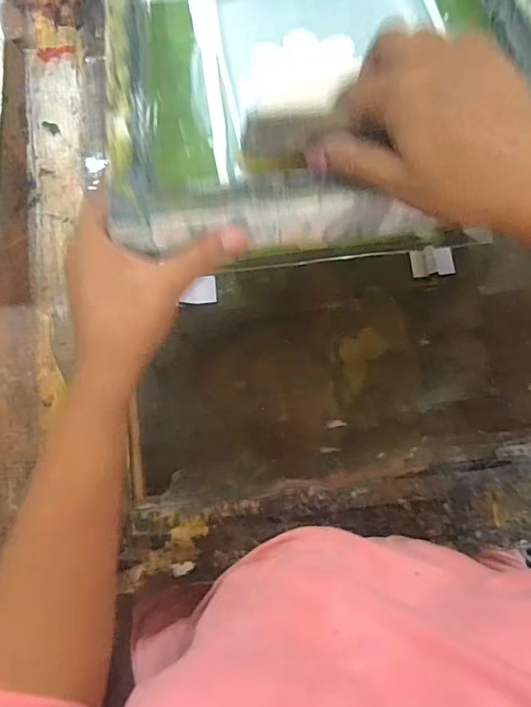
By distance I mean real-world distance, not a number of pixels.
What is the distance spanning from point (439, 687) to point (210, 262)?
0.26 metres

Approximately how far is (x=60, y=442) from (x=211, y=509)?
17.9cm

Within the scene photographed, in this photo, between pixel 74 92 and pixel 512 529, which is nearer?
pixel 512 529

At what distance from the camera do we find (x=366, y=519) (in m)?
0.45

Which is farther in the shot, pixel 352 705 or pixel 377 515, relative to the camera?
pixel 377 515

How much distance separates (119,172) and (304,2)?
27.1 centimetres

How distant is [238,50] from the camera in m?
0.44

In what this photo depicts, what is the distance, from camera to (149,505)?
0.45m

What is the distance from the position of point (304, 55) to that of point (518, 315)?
300 millimetres

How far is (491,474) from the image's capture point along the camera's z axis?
45.6cm

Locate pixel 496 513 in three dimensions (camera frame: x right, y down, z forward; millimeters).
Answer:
(204, 142, 448)

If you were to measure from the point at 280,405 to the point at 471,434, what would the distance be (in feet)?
0.78

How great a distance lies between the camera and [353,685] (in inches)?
9.45

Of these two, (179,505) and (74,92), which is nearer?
(179,505)

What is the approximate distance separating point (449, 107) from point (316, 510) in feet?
1.08

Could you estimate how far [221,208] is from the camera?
324 mm

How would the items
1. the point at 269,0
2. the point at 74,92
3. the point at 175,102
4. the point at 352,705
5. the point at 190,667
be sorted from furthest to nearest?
1. the point at 74,92
2. the point at 269,0
3. the point at 175,102
4. the point at 190,667
5. the point at 352,705

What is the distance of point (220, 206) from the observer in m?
0.32

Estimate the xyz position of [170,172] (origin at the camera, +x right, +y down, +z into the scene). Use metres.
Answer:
(-0.074, -0.139, 0.388)

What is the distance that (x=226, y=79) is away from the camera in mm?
427

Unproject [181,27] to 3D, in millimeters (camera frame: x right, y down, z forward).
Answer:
(-76, -295, 458)

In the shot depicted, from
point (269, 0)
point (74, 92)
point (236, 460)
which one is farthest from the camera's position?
point (236, 460)

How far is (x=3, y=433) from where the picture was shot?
461mm
